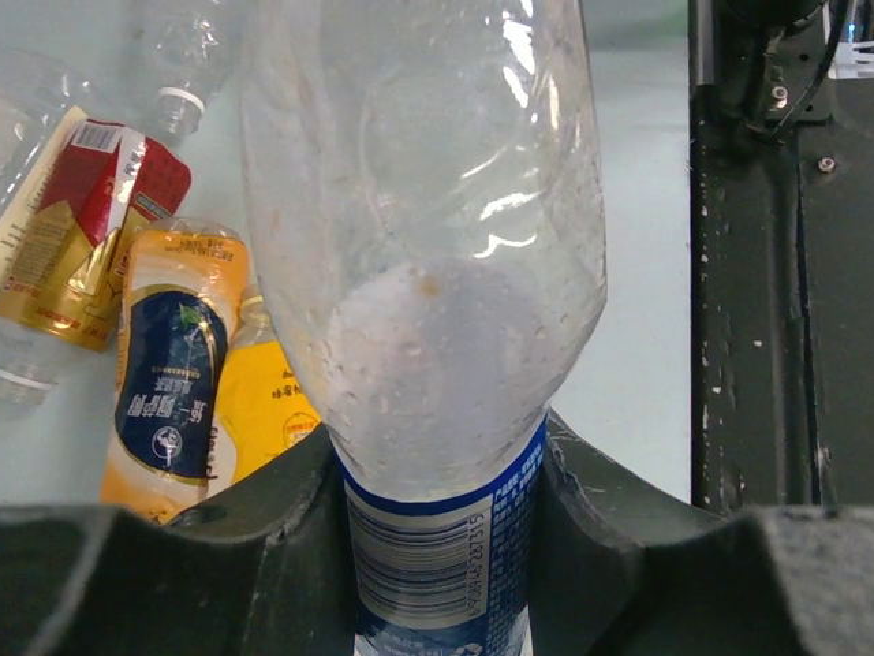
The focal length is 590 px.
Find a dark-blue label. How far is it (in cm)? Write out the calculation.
Position in the image: (439, 550)
Edge pixels: (353, 538), (529, 538)
Size in the image = 529 - 353 = 176 px
True size: about 2.9 cm
Depth = focal length * true size / size in the image = 590 * 2.9 / 176 = 9.7 cm
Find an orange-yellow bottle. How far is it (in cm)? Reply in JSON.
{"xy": [186, 286], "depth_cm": 34.3}
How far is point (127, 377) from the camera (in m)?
0.322
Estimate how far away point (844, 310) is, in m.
0.345
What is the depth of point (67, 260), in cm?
34.7
